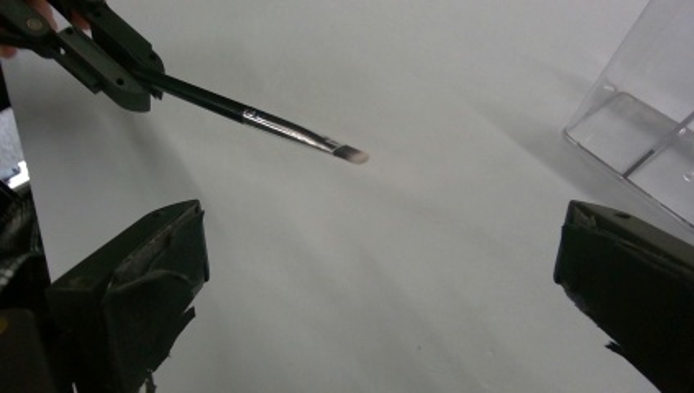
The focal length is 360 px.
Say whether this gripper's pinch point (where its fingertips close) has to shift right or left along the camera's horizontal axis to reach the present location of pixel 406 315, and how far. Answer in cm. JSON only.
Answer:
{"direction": "right", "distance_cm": 2.2}

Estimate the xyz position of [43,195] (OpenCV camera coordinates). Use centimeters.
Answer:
(-20.9, 0.0, 24.4)

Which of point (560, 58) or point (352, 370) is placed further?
point (560, 58)

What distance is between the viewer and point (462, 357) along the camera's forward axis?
16.9 centimetres

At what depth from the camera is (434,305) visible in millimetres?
182

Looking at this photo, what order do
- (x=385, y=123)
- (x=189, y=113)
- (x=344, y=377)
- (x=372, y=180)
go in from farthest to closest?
1. (x=189, y=113)
2. (x=385, y=123)
3. (x=372, y=180)
4. (x=344, y=377)

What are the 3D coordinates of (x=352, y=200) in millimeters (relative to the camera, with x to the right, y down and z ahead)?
(4, 3, 217)

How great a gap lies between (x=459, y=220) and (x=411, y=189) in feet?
0.11

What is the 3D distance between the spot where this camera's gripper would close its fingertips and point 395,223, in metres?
0.10

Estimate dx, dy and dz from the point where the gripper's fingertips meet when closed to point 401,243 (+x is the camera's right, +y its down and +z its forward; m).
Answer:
(0.022, 0.020, 0.088)

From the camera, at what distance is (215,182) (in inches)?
9.20

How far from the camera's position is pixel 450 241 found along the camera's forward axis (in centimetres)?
19.7

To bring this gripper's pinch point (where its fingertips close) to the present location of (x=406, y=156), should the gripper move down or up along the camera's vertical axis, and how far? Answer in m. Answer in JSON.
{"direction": "up", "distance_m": 0.032}

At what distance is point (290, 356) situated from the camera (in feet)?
0.58

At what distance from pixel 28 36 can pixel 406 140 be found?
193 millimetres

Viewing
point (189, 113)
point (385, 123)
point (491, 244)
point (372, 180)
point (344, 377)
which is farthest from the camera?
point (189, 113)

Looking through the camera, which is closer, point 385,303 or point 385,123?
point 385,303

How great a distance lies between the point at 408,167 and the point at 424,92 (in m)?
0.07

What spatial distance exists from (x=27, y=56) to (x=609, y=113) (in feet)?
1.52

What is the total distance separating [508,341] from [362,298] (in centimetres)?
7.3

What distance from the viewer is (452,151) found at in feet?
0.74

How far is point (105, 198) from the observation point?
237mm

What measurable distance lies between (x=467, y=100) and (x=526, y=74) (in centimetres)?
4.9

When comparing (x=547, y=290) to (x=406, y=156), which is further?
(x=406, y=156)

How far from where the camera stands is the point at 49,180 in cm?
25.0

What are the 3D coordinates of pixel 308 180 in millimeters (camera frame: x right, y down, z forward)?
(-24, -10, 227)

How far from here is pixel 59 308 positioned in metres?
0.05
